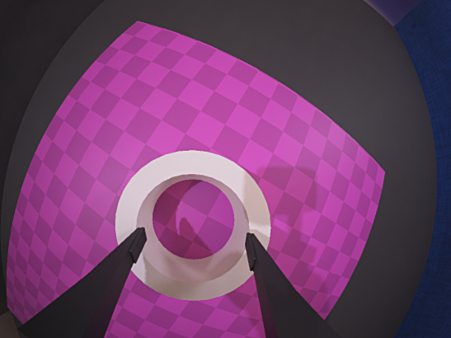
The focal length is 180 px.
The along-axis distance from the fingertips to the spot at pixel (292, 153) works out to 9cm.
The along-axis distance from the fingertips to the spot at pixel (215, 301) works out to 1cm.
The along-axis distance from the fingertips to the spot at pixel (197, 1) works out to 19cm.
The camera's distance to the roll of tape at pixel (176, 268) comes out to 12cm.
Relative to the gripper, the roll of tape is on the left.
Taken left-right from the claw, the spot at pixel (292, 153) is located 9cm right.
